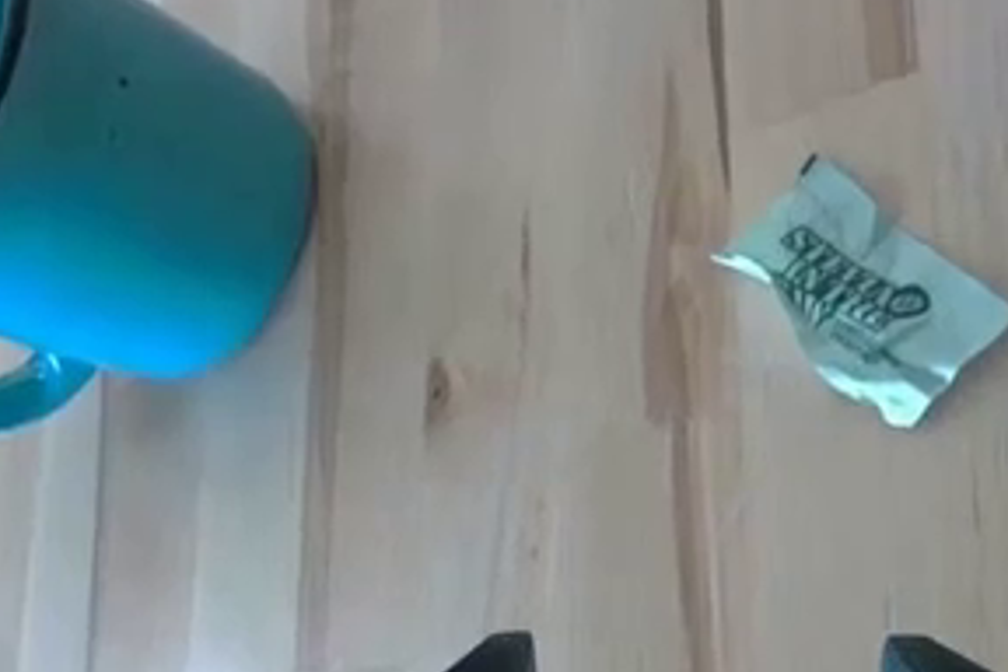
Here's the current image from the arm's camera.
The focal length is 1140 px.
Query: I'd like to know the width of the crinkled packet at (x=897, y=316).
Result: 0.030 m
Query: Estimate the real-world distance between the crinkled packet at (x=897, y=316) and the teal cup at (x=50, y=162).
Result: 0.192 m
